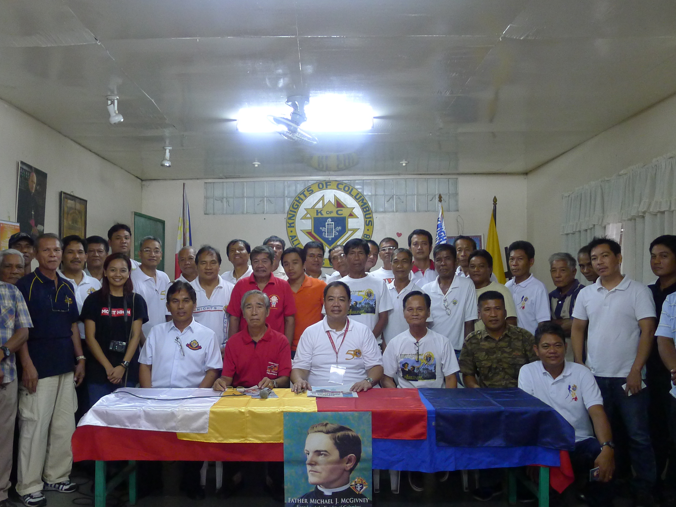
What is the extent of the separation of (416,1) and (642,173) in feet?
10.8

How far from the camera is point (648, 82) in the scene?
4498 mm

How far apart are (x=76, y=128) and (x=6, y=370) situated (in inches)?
125

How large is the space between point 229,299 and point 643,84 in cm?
382

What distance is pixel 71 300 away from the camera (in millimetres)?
3546

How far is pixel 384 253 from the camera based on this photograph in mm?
5545

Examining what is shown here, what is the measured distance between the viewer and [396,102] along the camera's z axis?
4950 millimetres

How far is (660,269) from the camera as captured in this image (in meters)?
3.65

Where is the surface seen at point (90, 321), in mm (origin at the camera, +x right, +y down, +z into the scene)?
(-1684, 464, 3529)

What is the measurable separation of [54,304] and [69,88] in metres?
1.96

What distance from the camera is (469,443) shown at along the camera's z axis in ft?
9.12

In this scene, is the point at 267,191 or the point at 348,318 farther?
the point at 267,191

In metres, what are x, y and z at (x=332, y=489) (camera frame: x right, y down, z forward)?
(-0.03, 1.20, 2.70)

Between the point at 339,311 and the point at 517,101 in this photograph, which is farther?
the point at 517,101

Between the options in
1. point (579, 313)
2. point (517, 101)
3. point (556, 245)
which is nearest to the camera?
point (579, 313)

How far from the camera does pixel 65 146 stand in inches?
227

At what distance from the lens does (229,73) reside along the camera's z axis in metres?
4.15

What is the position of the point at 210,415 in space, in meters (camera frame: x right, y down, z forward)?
(-0.66, 0.84, 2.71)

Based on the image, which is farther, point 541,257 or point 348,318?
point 541,257

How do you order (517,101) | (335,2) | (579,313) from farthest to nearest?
(517,101)
(579,313)
(335,2)

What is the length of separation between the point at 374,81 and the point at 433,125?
4.98 feet

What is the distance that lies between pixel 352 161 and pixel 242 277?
3390mm

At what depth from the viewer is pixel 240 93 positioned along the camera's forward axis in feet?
15.2
